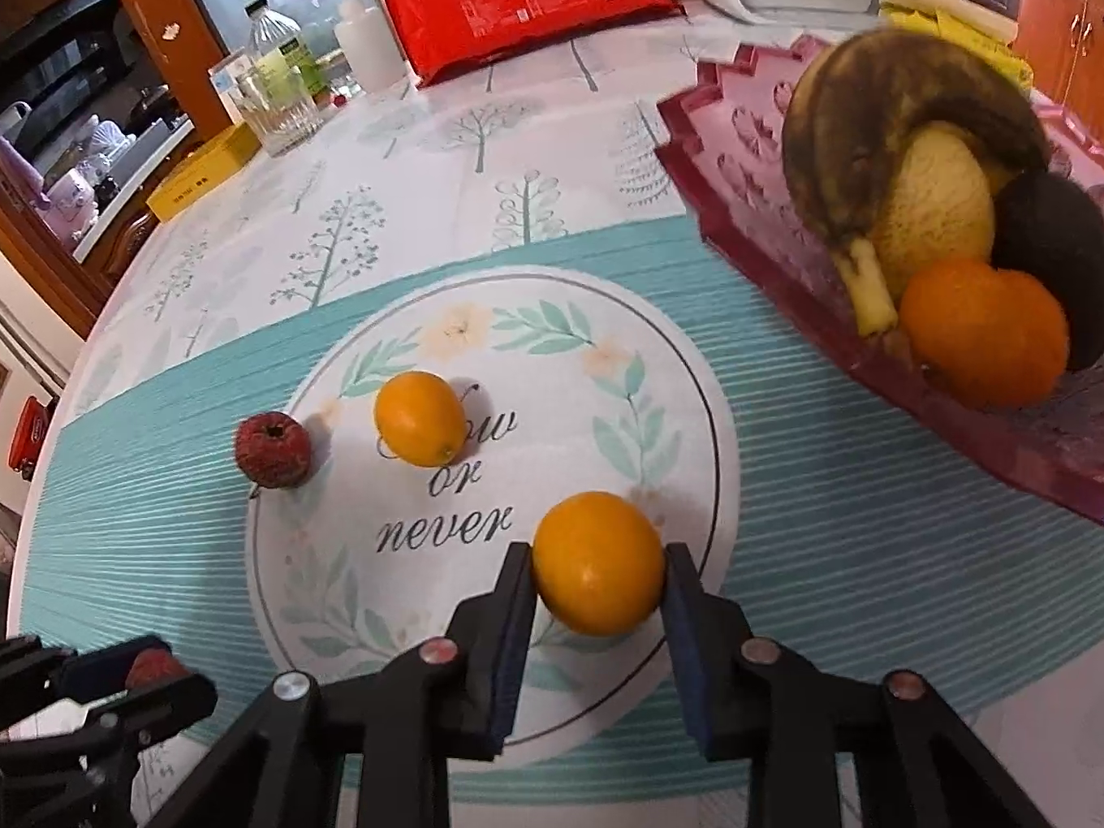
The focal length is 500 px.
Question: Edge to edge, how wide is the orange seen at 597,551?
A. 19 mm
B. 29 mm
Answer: B. 29 mm

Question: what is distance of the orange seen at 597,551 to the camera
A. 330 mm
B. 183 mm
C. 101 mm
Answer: C. 101 mm

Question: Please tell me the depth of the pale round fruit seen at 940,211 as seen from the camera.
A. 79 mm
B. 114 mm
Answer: B. 114 mm

